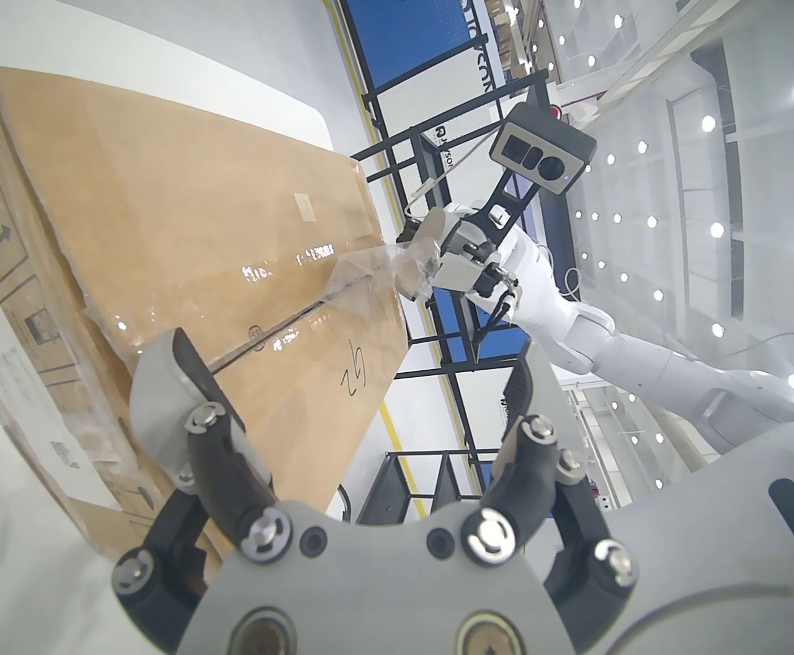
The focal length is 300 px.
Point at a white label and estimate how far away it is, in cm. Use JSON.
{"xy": [301, 198], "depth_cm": 21.2}
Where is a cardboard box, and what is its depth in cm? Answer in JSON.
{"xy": [144, 214], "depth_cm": 11.0}
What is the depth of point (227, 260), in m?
0.143
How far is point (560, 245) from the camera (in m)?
0.887
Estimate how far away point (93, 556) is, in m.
0.187
